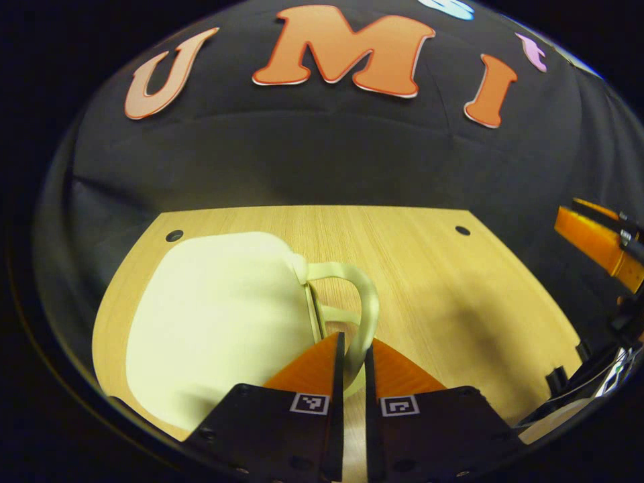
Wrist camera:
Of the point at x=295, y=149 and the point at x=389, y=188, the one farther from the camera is the point at x=389, y=188.
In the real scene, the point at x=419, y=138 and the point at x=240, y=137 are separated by 43.8 centimetres, point to point.
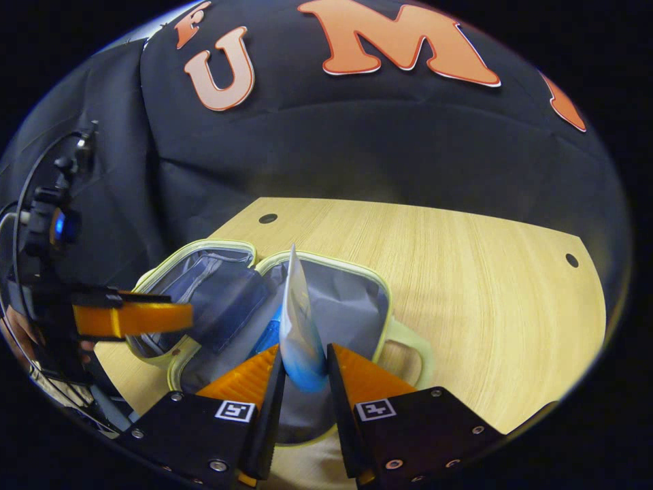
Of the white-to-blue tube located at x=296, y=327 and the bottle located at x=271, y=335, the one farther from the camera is the bottle.
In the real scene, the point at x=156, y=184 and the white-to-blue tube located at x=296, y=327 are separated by 90.0 centimetres, point to point.
